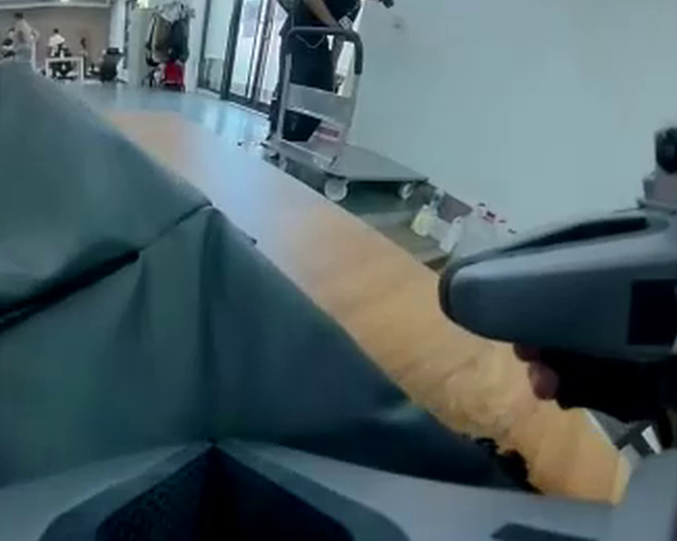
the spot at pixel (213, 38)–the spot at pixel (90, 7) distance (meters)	3.1
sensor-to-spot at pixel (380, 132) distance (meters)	2.6
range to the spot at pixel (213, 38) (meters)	4.0
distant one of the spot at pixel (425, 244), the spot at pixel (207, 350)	spot at pixel (425, 244)
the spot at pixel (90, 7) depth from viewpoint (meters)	3.8
